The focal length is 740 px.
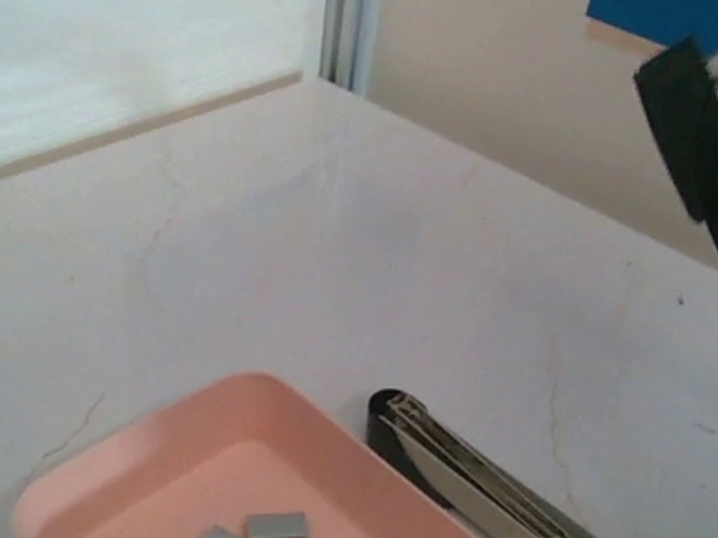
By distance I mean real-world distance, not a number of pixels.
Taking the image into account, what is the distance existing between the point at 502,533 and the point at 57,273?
306mm

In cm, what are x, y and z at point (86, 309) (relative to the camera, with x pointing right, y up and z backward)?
(-15.8, -2.4, -43.8)

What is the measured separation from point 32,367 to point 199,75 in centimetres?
34.5

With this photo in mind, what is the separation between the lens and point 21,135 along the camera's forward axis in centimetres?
55.2

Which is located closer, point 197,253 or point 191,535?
point 191,535

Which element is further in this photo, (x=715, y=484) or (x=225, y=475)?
(x=715, y=484)

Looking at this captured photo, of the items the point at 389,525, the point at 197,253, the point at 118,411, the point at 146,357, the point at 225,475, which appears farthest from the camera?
the point at 197,253

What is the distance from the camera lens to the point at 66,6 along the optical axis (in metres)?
0.539

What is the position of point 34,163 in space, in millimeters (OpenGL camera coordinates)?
(-239, 77, -568)

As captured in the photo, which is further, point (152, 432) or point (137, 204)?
point (137, 204)

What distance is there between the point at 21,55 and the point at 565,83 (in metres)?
0.431

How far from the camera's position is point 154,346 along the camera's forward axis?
41.9 centimetres

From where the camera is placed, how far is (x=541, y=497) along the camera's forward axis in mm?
331

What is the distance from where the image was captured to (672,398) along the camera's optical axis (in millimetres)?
436

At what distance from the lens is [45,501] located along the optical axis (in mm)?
291

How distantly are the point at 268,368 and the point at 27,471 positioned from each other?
0.132m

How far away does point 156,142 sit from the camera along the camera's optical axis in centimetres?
60.5

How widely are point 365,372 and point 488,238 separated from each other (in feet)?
0.603

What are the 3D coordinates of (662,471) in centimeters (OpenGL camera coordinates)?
(16.8, -11.2, -38.7)

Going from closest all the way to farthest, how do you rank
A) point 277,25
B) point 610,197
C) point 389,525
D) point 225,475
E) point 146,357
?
point 389,525 → point 225,475 → point 146,357 → point 610,197 → point 277,25

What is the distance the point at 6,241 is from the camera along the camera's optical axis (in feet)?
1.569

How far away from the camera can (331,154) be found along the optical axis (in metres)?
0.629

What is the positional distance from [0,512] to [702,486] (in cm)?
35.0
